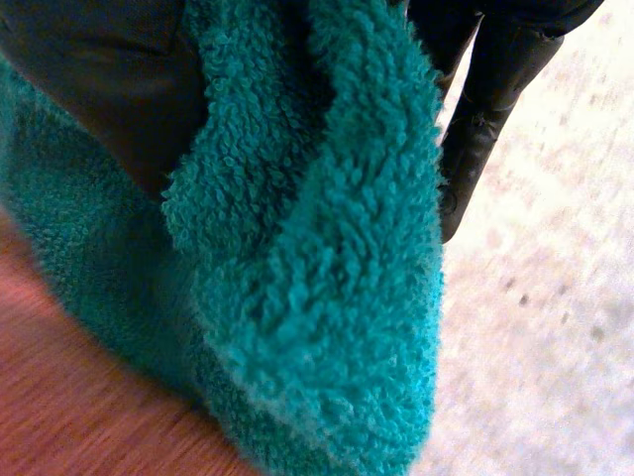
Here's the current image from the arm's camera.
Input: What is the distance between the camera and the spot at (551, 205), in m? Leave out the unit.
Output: 0.426
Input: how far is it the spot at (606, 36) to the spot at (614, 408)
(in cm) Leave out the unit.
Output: 39.5
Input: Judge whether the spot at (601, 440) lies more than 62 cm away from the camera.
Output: no
